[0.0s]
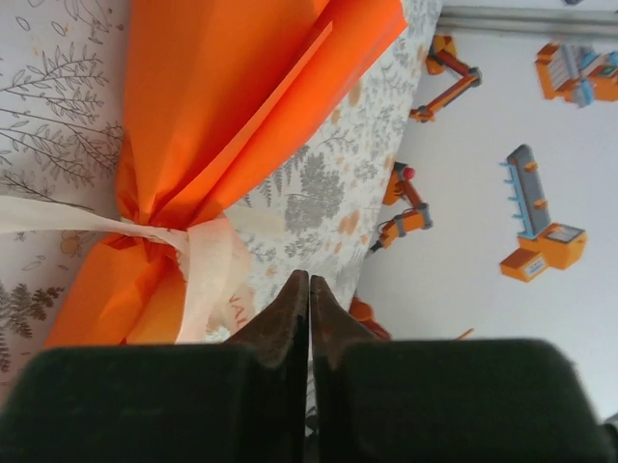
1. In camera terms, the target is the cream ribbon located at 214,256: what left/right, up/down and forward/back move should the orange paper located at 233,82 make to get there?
Left: 0.011 meters / down: 0.092 meters / forward: 0.006 meters
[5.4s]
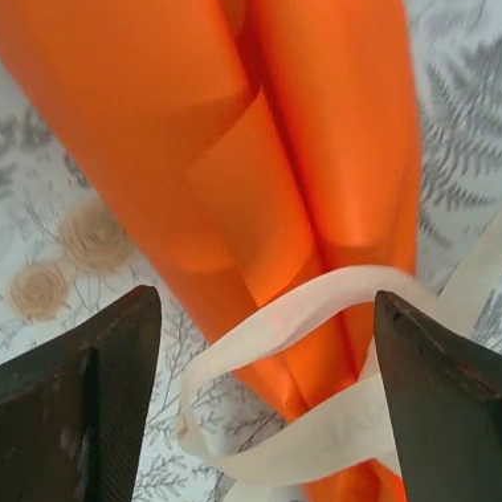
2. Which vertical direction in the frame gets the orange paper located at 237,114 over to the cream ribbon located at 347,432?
Down
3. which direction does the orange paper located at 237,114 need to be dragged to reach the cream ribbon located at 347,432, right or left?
Right
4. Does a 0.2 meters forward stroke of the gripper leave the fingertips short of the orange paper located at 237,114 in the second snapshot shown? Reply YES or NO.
NO
